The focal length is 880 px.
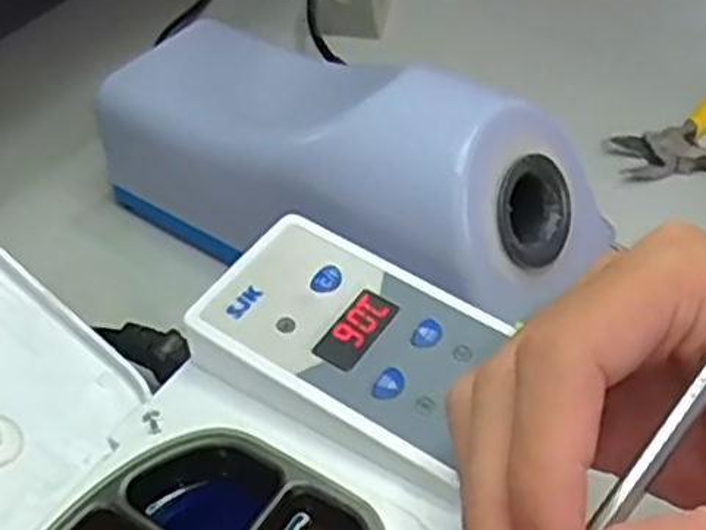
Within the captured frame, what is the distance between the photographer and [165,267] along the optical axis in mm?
389

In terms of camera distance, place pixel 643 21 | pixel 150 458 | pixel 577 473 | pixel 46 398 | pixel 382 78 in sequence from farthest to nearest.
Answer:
pixel 643 21
pixel 382 78
pixel 46 398
pixel 150 458
pixel 577 473

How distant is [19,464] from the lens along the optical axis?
0.27 m

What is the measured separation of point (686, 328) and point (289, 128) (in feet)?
0.62

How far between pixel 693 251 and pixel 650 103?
47.1cm

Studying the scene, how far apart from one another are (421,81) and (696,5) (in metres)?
0.33

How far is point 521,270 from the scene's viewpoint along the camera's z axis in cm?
30.5

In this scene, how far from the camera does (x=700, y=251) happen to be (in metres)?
0.19

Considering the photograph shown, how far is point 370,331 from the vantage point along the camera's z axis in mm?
273

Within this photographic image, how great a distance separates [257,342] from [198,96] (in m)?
0.14

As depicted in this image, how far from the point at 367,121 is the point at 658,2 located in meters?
0.36

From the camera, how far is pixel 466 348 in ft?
0.89

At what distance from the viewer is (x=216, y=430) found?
0.26 m

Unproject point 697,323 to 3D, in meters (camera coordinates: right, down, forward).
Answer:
(0.073, 0.012, 0.187)

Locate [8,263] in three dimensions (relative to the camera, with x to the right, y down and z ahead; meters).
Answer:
(-0.118, 0.000, 0.300)

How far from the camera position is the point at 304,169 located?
0.33 metres

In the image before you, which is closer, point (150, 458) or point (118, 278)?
point (150, 458)

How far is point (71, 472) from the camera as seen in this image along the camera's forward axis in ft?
0.91

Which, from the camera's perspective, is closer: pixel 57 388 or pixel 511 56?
pixel 57 388

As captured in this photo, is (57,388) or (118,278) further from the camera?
(118,278)

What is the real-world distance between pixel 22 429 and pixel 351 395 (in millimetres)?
109

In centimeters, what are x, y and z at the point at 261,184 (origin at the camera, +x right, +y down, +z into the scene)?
(-3.5, -3.1, 33.5)

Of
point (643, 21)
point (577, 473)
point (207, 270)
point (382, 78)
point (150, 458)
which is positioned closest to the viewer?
point (577, 473)
